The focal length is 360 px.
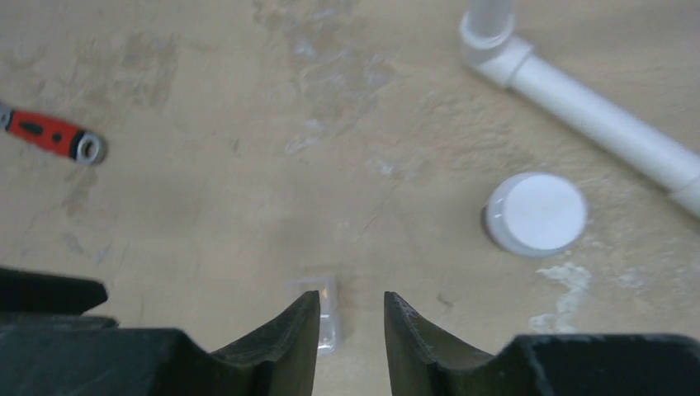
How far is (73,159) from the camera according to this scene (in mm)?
375

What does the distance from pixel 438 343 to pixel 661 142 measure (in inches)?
9.02

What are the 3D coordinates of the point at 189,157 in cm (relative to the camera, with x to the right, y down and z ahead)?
(-16.2, -4.3, 34.7)

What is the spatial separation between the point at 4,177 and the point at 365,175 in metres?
0.43

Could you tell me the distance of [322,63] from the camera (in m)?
0.32

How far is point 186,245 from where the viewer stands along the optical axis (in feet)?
1.12

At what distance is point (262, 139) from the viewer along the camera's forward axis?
32.8 centimetres

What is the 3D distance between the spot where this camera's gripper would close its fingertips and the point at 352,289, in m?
0.15

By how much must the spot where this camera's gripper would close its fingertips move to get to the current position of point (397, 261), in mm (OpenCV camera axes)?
(35, 11, 140)

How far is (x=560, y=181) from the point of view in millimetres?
180

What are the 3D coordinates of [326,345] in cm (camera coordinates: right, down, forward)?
(-2.3, 11.1, 27.7)

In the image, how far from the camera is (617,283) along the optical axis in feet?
0.80

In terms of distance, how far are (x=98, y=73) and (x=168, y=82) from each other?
0.320 feet

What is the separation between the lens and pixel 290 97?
32.3 cm

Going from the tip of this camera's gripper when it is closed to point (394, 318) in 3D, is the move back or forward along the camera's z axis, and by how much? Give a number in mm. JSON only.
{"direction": "back", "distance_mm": 39}

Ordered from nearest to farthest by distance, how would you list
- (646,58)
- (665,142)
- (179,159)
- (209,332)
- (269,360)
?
(269,360)
(665,142)
(646,58)
(209,332)
(179,159)

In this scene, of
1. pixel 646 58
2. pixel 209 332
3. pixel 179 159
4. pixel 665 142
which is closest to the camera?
pixel 665 142

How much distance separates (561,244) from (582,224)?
1.4 cm

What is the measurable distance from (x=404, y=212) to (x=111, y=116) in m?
0.33

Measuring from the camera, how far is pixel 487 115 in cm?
27.6

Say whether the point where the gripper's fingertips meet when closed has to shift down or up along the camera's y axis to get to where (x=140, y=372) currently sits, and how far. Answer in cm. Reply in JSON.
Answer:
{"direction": "up", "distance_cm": 2.2}

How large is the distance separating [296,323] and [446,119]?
0.23 m

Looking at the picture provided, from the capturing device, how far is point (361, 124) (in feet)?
0.99

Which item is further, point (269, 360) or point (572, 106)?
point (572, 106)

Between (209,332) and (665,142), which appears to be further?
(209,332)

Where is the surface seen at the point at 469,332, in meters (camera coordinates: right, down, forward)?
(0.085, 0.098, 0.267)
